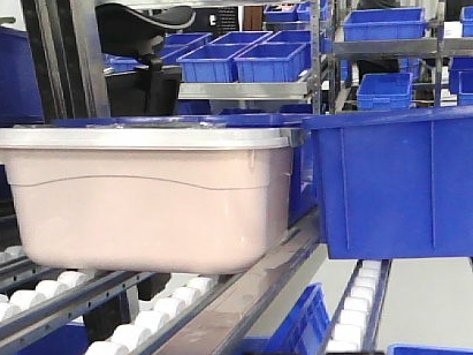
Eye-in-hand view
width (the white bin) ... 156 millimetres
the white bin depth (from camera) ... 593 millimetres
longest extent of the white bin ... 295 millimetres
